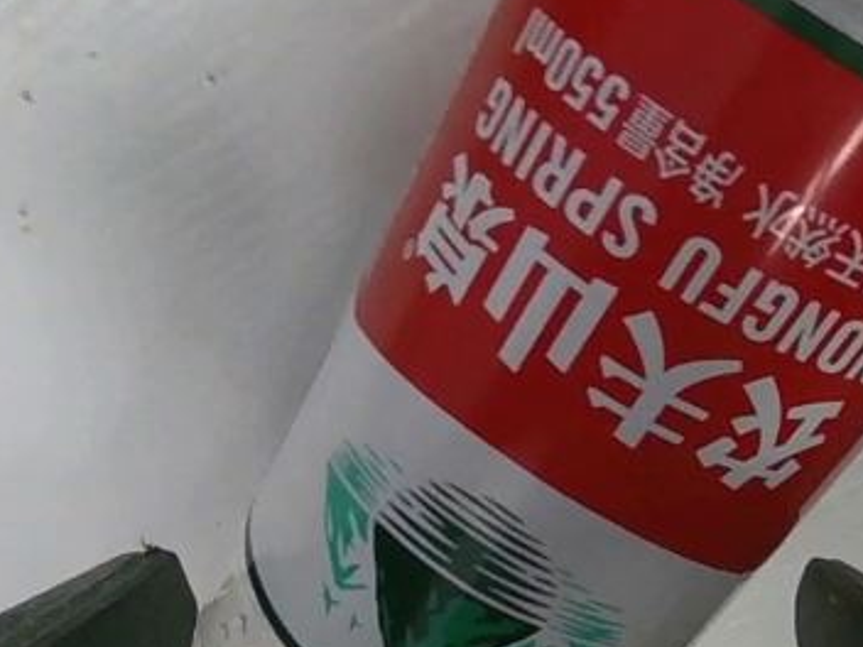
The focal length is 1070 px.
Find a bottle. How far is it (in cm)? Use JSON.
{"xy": [822, 50], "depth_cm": 8.6}
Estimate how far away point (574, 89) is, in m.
0.094
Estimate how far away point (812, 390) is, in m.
0.102
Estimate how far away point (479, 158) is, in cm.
10.2
